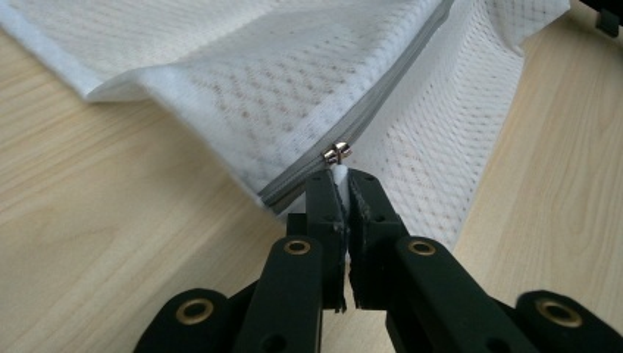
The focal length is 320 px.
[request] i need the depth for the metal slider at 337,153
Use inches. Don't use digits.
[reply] four inches
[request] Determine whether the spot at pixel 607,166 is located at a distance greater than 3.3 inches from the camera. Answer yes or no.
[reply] yes
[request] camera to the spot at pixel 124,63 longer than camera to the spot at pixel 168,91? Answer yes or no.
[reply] yes
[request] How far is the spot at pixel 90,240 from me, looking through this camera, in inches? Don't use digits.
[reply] four inches
